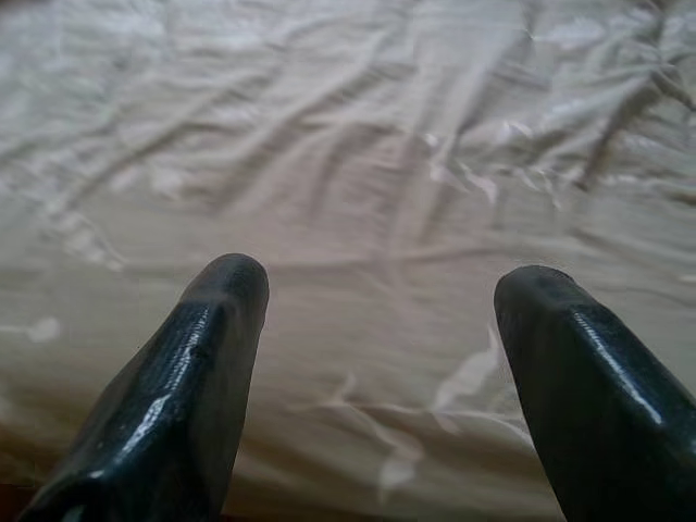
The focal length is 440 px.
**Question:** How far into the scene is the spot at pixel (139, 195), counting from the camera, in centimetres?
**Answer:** approx. 38.4cm

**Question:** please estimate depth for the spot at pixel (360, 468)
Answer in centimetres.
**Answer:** approx. 29.4cm

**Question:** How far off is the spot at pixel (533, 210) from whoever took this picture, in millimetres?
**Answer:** approx. 372mm

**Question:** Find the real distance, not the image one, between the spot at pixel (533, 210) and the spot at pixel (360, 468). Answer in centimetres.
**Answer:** approx. 24.9cm

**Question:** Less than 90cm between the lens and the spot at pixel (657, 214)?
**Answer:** yes

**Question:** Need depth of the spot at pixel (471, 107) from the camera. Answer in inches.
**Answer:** approx. 17.0in

